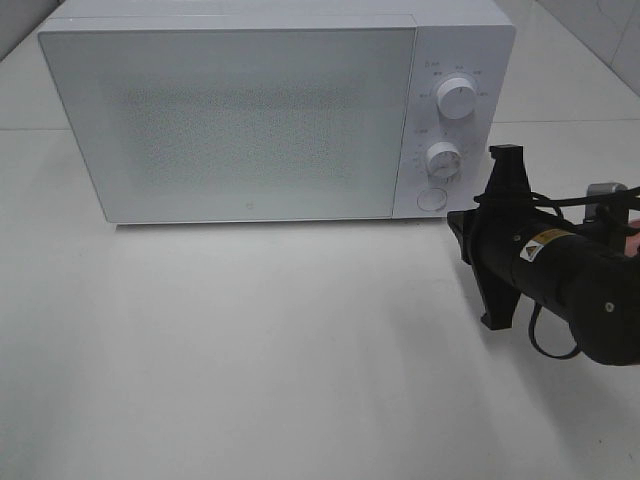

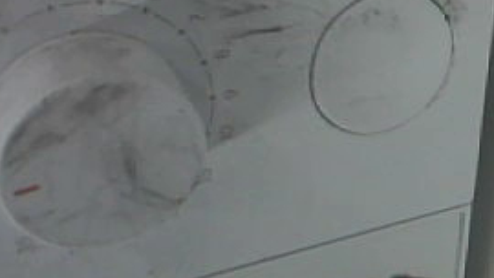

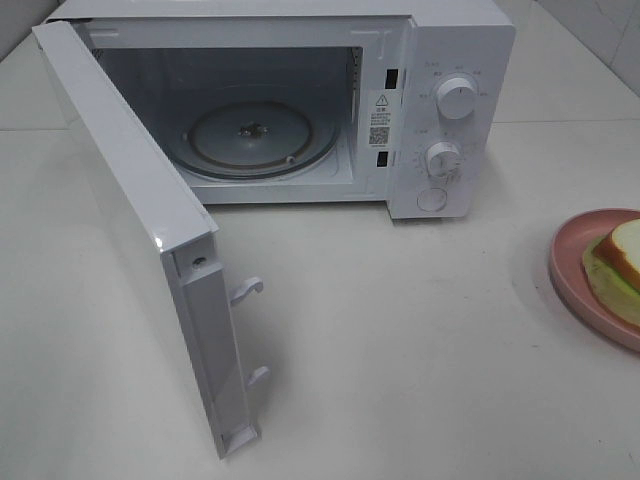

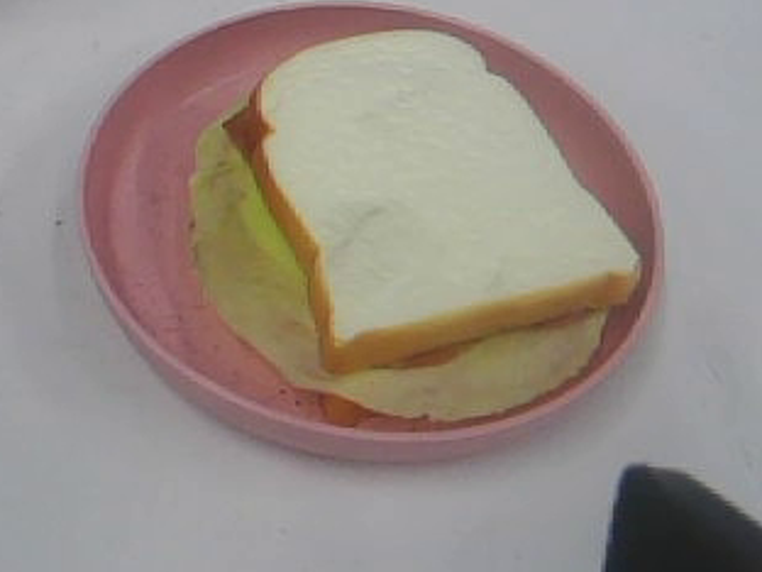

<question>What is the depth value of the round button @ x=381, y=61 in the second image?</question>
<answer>In camera coordinates, the round button @ x=381, y=61 in the second image has a depth of 0.200m.</answer>
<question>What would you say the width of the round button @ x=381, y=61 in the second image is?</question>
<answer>Measured across, the round button @ x=381, y=61 in the second image comes to 0.035m.</answer>
